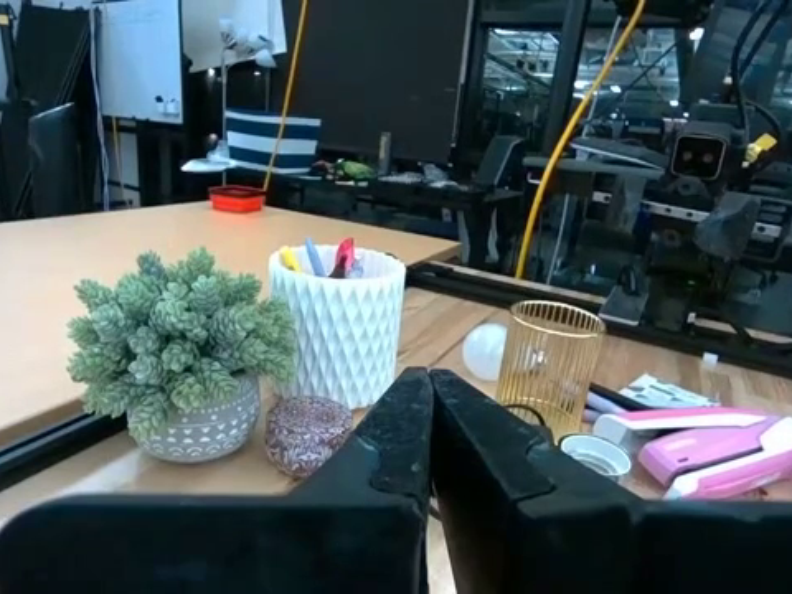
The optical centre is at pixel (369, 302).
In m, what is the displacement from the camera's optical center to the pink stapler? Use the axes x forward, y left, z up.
(0.398, -0.263, -0.112)

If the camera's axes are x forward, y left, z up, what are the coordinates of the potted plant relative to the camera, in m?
(0.336, 0.120, -0.022)

